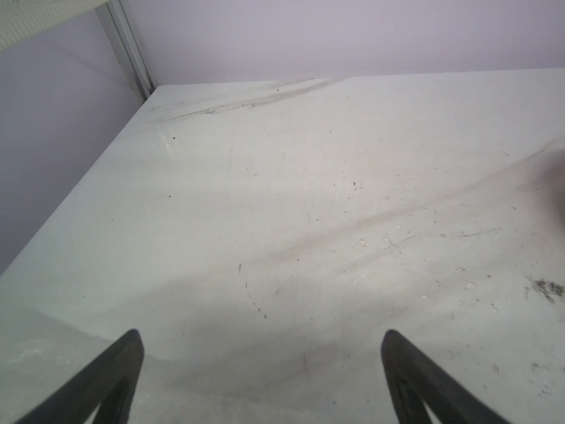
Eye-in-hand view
| more remote of the surface at (184, 117) and the surface at (471, 352) | the surface at (184, 117) |
| lens-to-surface at (203, 368) distance | 13.8 cm |
| measured distance the surface at (471, 352) to the surface at (445, 369) | 1.9 cm |
| the surface at (343, 168) depth from viewpoint | 24.2 cm |
| sensor-to-surface at (221, 287) distance | 16.8 cm |
| measured depth of the surface at (281, 165) | 24.9 cm |
